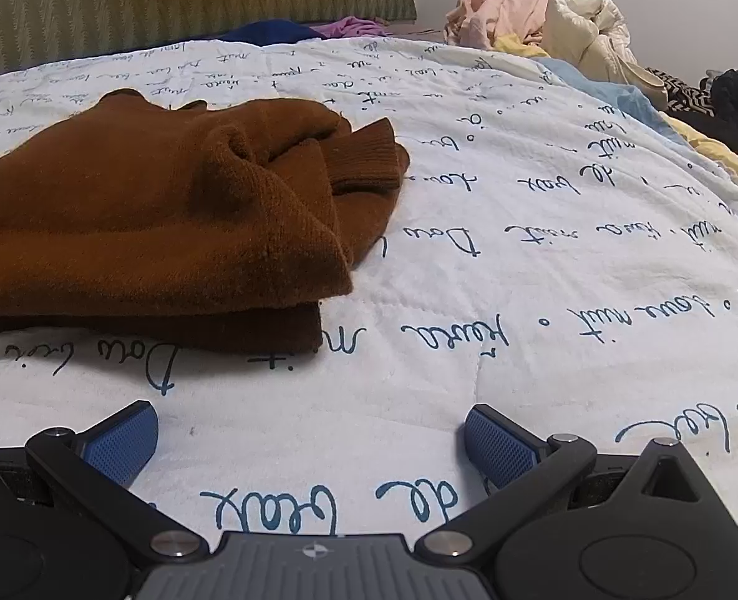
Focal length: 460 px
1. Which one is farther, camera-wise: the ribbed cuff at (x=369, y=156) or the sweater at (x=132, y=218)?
the ribbed cuff
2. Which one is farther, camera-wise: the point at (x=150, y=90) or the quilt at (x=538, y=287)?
the point at (x=150, y=90)
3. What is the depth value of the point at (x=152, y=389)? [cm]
14.2cm
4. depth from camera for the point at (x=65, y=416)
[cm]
12.8cm
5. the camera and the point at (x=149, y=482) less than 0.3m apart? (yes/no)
yes
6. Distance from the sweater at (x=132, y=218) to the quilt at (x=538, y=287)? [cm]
18.0cm
